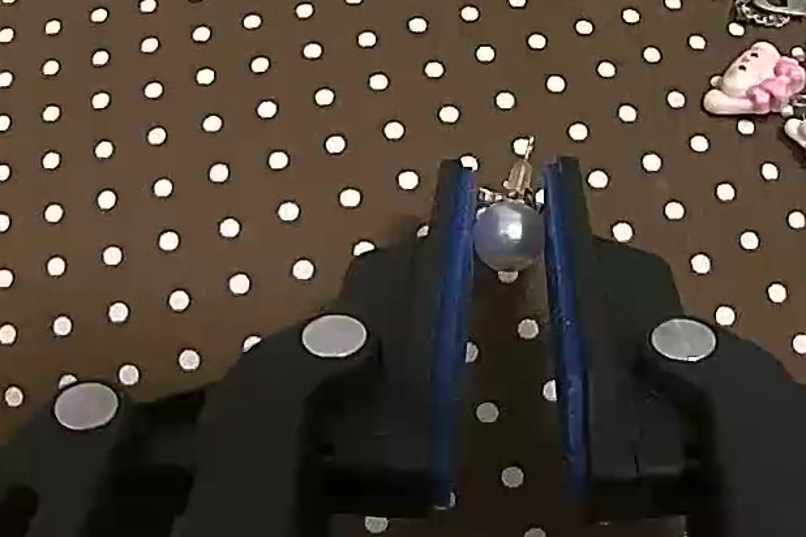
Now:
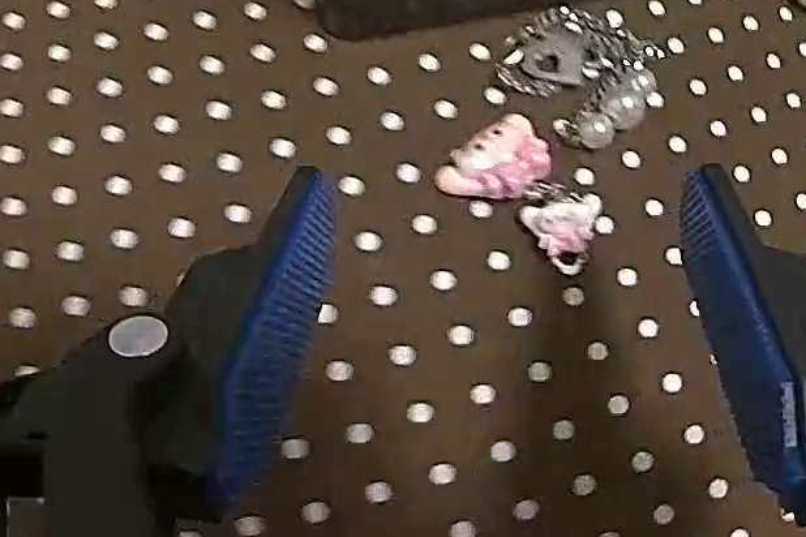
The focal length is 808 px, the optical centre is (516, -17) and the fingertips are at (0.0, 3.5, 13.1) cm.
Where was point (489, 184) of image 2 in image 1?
[757, 100]
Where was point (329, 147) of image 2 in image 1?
[600, 81]
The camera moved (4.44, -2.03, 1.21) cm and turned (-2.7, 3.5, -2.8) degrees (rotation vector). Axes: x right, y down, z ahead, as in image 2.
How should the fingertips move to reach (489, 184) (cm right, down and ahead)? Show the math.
In image 1: (757, 100)
Lens distortion: small
Corrected for the turn = (757, 100) rotated by (2.7, -3.5, 2.8) degrees = (698, 70)
Disparity in x = 698 - 489 = 209 px
Pixels from centre = 698 - 516 = 182 px
Depth = (focal length × move right - pixels from centre × move ahead) / disparity = (808 × 4.44 - 182 × 1.21) / 209 = (3587.52 - 220.22) / 209 = 3367.3 / 209 = 16.1 cm
Right of the camera = (x - centre x) × depth / focal length = (489 - 516) × 16.1 / 808 = -0.5 cm
Down from the camera = (y - centre y) × depth / focal length = (184 - (-17)) × 16.1 / 808 = 4.0 cm
From the fingertips = (right, down, depth) - fingertips = (-0.5, 4.0, 16.1) - (0.0, 3.5, 13.1) = (-0.5, 0.5, 3.0) cm
Between the fingers? no
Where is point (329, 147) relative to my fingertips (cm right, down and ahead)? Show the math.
In image 1: (600, 81)
Lens distortion: small
Corrected for the turn = (600, 81) rotated by (2.7, -3.5, 2.8) degrees = (546, 45)
Disparity in x = 546 - 329 = 217 px
Pixels from centre = 546 - 516 = 30 px
Depth = (focal length × move right - pixels from centre × move ahead) / disparity = (808 × 4.44 - 30 × 1.21) / 217 = (3587.52 - 36.3) / 217 = 3551.22 / 217 = 16.4 cm
Right of the camera ≈ -3.9 cm
Down from the camera ≈ 3.5 cm
From the fingertips = (right, down, depth) - fingertips = (-3.9, 3.5, 16.4) - (0.0, 3.5, 13.1) = (-3.9, 0.0, 3.3) cm
Between the fingers? no
